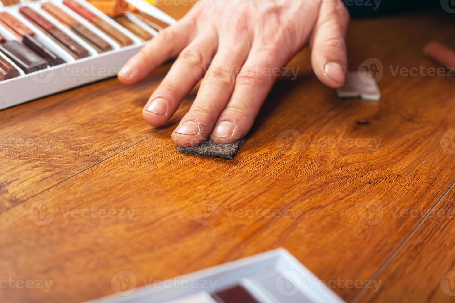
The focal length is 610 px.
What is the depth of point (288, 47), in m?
0.457
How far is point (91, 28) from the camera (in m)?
0.482
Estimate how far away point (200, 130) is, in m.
0.379
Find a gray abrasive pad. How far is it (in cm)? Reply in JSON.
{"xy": [214, 149], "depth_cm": 37.6}
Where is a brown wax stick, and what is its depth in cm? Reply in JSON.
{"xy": [77, 28], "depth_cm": 47.6}
